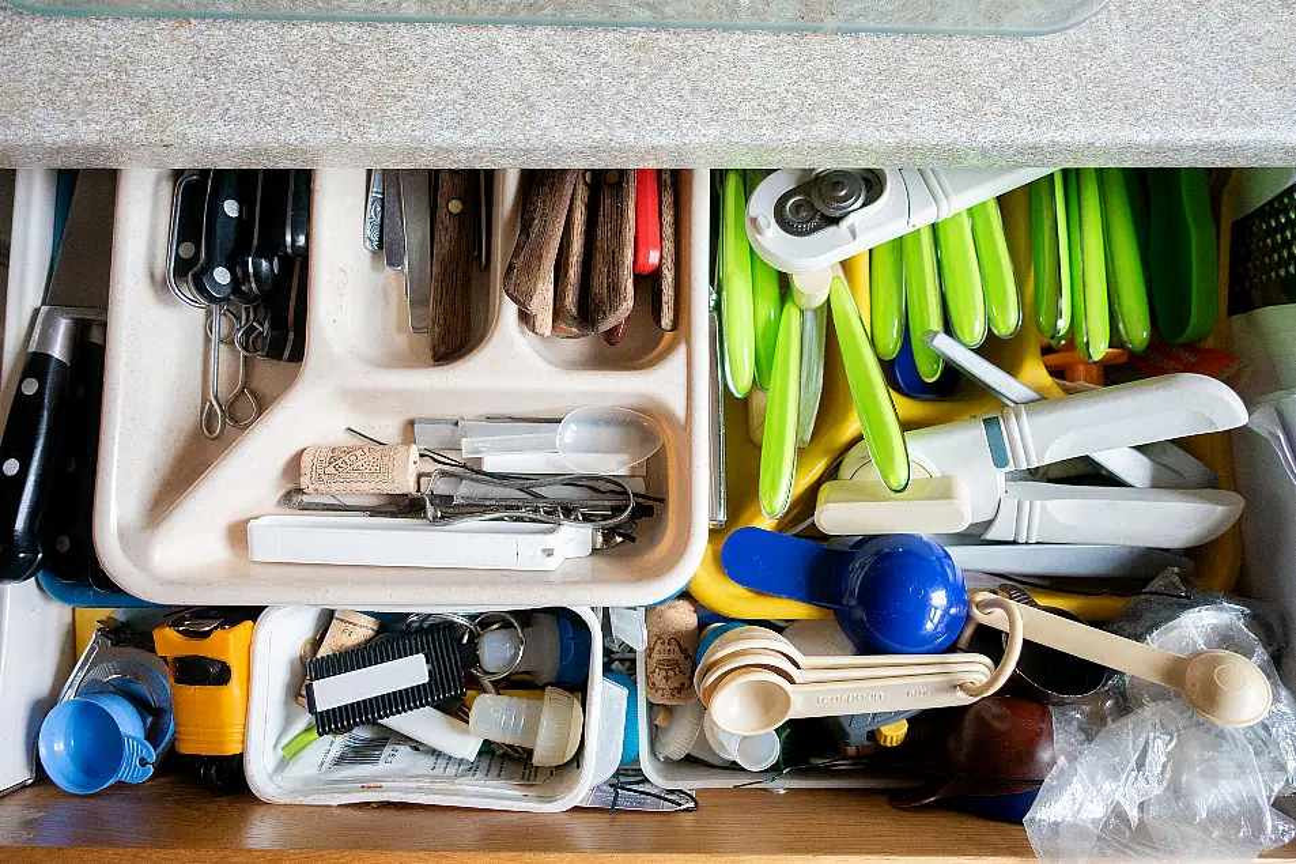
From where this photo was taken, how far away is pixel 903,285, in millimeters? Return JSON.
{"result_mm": 433}

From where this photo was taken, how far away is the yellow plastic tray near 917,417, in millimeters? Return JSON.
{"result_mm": 452}

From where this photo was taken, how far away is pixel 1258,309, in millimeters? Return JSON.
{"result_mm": 431}

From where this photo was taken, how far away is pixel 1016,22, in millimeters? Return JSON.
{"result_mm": 320}

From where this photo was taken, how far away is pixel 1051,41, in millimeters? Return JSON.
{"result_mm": 321}

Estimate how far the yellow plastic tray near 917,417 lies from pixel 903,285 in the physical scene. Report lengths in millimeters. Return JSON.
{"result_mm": 55}

